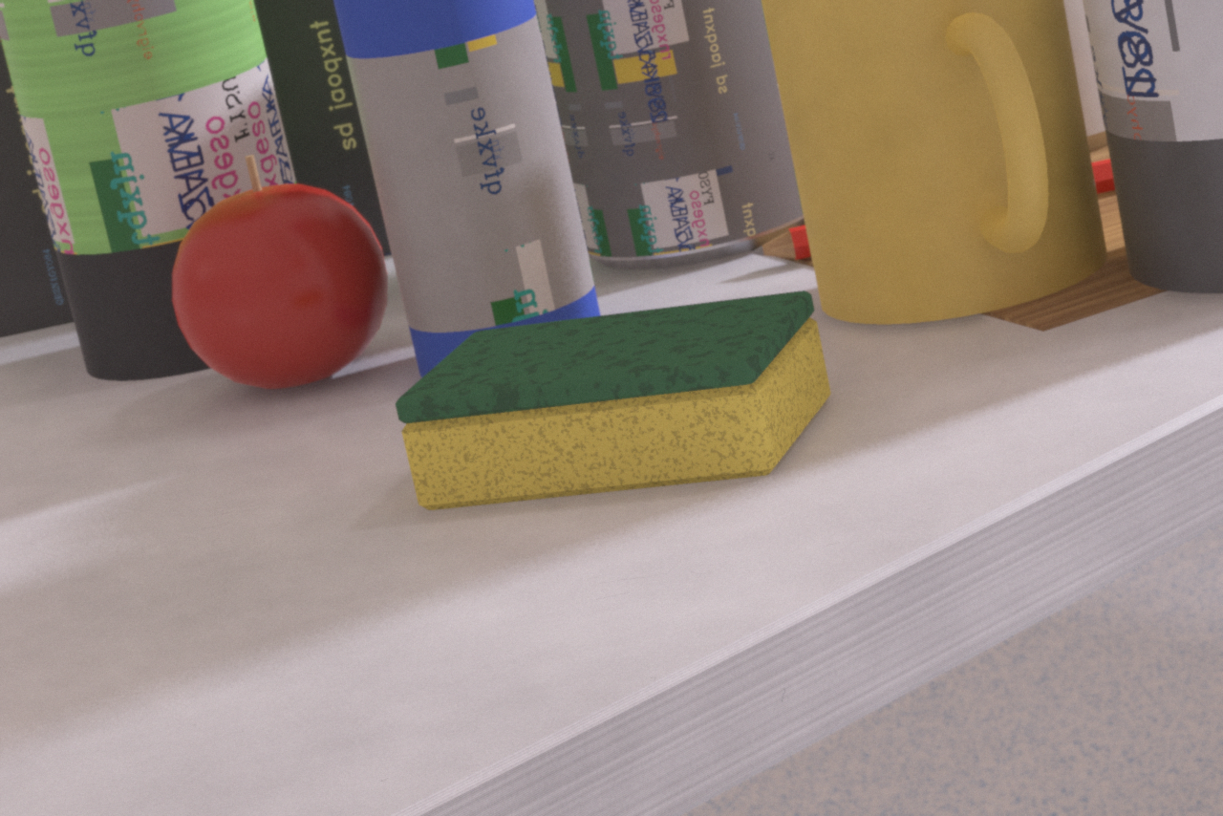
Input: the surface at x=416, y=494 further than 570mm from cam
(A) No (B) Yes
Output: B
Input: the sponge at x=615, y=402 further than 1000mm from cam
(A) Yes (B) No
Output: B
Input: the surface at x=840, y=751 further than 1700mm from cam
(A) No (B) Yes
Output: B
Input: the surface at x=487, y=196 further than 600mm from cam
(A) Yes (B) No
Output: A
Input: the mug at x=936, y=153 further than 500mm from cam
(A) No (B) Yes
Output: B
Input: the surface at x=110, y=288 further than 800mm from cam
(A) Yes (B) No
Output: A
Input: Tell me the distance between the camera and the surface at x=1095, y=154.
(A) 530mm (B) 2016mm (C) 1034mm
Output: C
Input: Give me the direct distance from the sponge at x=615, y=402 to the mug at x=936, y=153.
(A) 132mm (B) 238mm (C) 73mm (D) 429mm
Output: A
